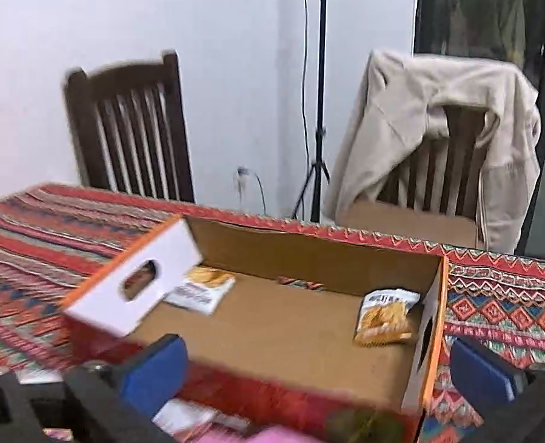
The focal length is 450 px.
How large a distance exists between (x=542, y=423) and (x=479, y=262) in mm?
545

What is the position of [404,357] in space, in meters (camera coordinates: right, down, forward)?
(0.123, 0.130, 0.401)

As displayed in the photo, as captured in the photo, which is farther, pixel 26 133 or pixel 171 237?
pixel 26 133

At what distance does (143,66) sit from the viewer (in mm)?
1092

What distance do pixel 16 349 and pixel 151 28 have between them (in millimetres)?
965

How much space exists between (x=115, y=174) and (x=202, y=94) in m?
0.49

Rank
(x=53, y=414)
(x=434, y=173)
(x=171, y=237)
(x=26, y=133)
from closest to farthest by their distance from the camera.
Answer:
(x=53, y=414), (x=171, y=237), (x=26, y=133), (x=434, y=173)

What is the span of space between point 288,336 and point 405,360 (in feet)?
0.39

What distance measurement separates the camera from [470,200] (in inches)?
46.04

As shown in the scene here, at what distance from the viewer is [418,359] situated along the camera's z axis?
0.37 m

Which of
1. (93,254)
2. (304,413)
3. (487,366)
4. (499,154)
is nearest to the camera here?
(487,366)

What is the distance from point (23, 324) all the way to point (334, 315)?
14.07 inches

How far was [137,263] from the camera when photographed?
18.60 inches

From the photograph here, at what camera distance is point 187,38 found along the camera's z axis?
4.203ft

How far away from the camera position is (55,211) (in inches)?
29.39

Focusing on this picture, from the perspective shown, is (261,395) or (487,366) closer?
(487,366)

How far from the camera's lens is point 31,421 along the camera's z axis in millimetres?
66

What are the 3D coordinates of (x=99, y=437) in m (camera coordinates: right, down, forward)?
(-0.031, 0.037, 0.068)

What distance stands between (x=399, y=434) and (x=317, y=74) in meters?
1.70

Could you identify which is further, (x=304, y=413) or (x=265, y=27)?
(x=265, y=27)

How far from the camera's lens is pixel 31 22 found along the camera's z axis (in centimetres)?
76.6

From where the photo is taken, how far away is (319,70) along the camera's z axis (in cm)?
163.3

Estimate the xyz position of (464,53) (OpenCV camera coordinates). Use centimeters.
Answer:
(86.7, -79.0, 184.6)
